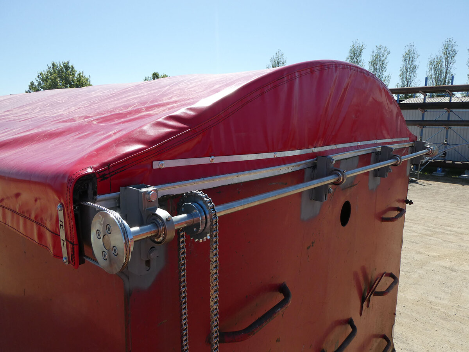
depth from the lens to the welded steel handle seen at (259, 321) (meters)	1.5
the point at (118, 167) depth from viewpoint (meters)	1.1
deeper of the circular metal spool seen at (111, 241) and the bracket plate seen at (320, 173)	bracket plate
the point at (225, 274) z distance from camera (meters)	1.4
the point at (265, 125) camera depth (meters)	1.5
